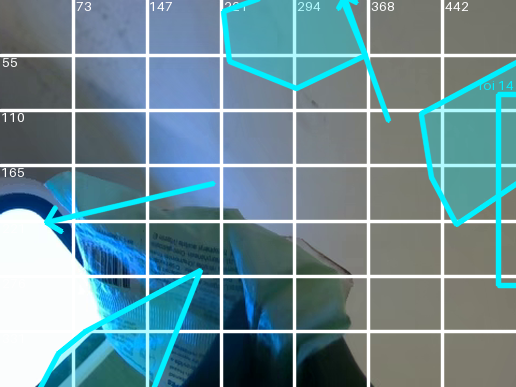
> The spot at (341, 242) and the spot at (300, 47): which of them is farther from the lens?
spot at (341, 242)
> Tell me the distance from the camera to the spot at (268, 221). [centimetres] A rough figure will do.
18
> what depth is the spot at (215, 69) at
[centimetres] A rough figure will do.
15
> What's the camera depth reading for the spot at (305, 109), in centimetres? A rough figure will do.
15
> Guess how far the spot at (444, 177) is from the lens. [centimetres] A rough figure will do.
15
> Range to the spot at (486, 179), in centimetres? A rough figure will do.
15
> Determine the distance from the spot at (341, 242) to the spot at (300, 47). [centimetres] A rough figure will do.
10
